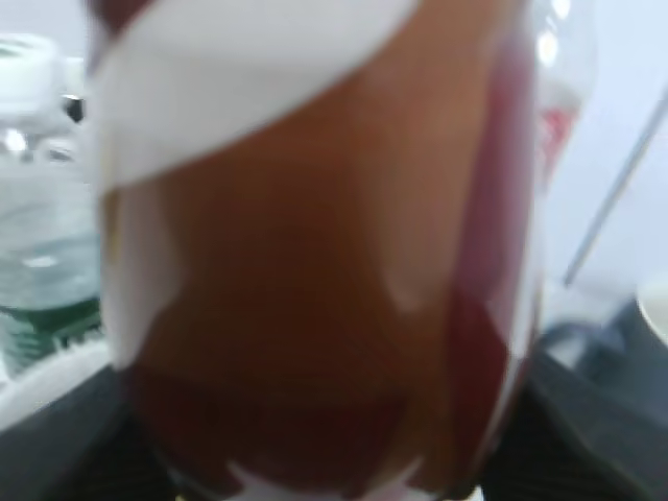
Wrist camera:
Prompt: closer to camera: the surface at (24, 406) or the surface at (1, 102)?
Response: the surface at (24, 406)

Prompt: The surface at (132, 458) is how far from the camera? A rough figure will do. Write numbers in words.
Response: eight centimetres

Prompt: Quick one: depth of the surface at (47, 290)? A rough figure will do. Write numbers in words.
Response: twenty centimetres

